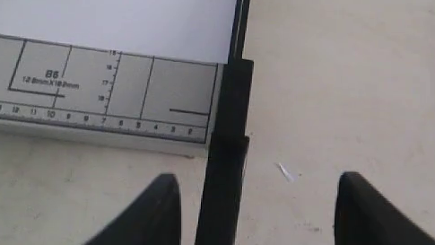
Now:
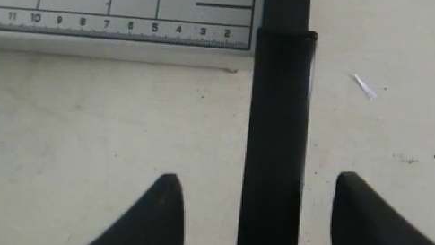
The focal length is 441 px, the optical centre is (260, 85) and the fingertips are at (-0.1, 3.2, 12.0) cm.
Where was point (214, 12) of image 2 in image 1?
[182, 116]
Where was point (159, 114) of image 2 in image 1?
[131, 188]
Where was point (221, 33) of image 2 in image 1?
[185, 131]
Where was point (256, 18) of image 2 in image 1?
[211, 123]
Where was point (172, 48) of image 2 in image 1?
[149, 139]
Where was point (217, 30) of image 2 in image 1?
[183, 129]
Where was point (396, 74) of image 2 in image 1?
[308, 164]
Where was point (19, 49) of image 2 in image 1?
[28, 135]
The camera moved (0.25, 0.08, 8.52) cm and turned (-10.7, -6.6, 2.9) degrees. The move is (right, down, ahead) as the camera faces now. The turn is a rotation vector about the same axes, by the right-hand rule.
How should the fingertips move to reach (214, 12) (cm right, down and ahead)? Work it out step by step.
In image 1: (182, 116)
Lens distortion: small
With the camera's turn undone = (182, 116) rotated by (10.7, 6.6, -2.9) degrees = (233, 36)
Shift in y = 36 - 12 = 24 px
Pixels from centre = 36 - 85 = -49 px
Depth = (focal length * move down - pixels from centre * move ahead) / shift = (441 * 0.08 - (-49) * 8.52) / 24 = (35.28 - (-417.48)) / 24 = 452.76 / 24 = 18.9 cm
Right of the camera = (x - centre x) * depth / focal length = (214 - 260) * 18.9 / 441 = -2.0 cm
Down from the camera = (y - centre y) * depth / focal length = (12 - 85) * 18.9 / 441 = -3.1 cm
From the fingertips = (right, down, depth) - fingertips = (-2.0, -3.1, 18.9) - (-0.1, 3.2, 12.0) = (-1.9, -6.3, 6.9) cm
Would the fingertips close on that exact spot? no
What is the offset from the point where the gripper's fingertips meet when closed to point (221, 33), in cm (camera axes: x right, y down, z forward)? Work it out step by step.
In image 1: (185, 131)
Lens distortion: small
With the camera's turn undone = (185, 131) rotated by (10.7, 6.6, -2.9) degrees = (237, 51)
Shift in y = 51 - 33 = 18 px
Pixels from centre = 51 - 85 = -34 px
Depth = (focal length * move down - pixels from centre * move ahead) / shift = (441 * 0.08 - (-34) * 8.52) / 18 = (35.28 - (-289.68)) / 18 = 324.96 / 18 = 18.1 cm
Right of the camera = (x - centre x) * depth / focal length = (221 - 260) * 18.1 / 441 = -1.6 cm
Down from the camera = (y - centre y) * depth / focal length = (33 - 85) * 18.1 / 441 = -2.1 cm
From the fingertips = (right, down, depth) - fingertips = (-1.6, -2.1, 18.1) - (-0.1, 3.2, 12.0) = (-1.5, -5.3, 6.1) cm
Would the fingertips close on that exact spot? no
